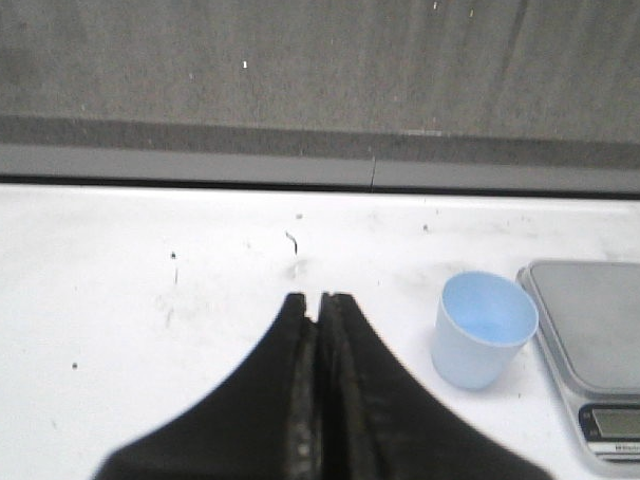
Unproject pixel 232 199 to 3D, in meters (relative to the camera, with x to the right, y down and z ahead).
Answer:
(-0.104, -0.049, 0.617)

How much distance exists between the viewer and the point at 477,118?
598mm

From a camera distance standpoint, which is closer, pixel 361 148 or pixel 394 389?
pixel 394 389

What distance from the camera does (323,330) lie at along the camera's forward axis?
0.402 feet

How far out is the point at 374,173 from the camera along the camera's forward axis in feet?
2.06

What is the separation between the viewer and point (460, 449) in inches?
2.54

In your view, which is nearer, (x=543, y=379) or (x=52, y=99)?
(x=543, y=379)

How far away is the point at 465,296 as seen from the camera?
1.500ft

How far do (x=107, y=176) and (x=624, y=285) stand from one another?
1.877ft

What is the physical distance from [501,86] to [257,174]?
0.980 ft

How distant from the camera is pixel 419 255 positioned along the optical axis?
1.869ft

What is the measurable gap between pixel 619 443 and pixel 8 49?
679 millimetres

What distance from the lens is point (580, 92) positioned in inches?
22.77

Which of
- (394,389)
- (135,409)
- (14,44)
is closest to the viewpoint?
(394,389)

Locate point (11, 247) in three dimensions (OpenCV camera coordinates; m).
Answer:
(-0.316, 0.008, 0.538)

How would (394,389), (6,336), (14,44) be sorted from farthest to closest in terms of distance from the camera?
(14,44), (6,336), (394,389)

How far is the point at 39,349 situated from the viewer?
1.495 feet

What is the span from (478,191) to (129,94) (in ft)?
1.42

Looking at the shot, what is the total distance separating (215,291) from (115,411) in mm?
140

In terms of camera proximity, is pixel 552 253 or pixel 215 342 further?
pixel 552 253

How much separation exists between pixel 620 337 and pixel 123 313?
1.462 feet

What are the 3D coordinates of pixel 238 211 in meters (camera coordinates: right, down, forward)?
(-0.095, -0.033, 0.602)

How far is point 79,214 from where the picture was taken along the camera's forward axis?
581 millimetres
